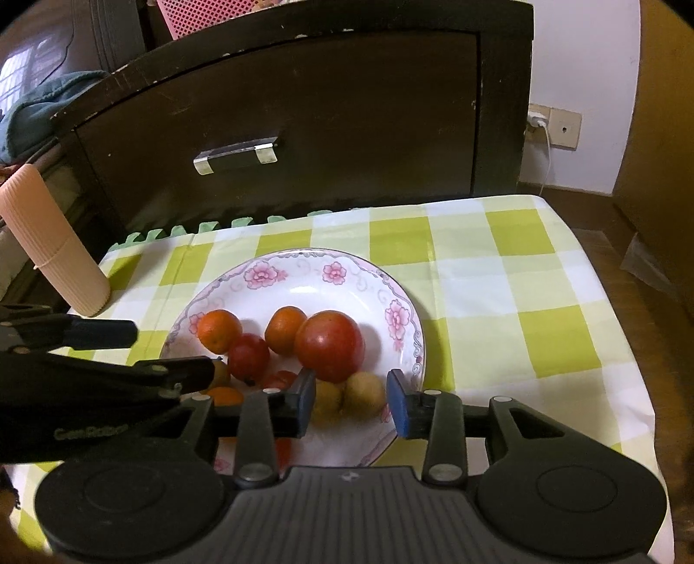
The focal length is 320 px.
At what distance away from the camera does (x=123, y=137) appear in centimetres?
26.6

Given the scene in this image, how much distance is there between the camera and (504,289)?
23.0 centimetres

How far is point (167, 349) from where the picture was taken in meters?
0.21

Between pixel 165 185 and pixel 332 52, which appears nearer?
pixel 332 52

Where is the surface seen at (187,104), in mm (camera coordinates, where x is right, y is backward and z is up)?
(-155, -242, 190)

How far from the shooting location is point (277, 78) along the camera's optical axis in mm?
225

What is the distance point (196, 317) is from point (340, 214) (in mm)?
169

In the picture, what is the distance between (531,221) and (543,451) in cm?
26.5

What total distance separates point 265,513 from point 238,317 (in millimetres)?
209

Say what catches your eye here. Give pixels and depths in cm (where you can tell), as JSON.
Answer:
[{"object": "big red tomato", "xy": [329, 344], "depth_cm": 18.0}, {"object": "ribbed beige cylinder", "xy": [51, 247]}, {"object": "yellow-green checked cloth", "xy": [520, 277], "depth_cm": 23.3}, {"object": "clear handle", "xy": [235, 153]}]

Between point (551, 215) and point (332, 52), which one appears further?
point (551, 215)

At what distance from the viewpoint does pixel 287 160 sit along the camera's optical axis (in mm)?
287

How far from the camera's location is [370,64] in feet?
0.69

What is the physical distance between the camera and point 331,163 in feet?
0.94

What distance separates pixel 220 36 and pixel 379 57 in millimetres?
137

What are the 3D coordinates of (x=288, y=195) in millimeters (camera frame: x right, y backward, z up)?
(-61, -318, 110)

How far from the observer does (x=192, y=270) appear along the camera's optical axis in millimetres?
304

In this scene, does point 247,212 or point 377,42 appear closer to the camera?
point 377,42
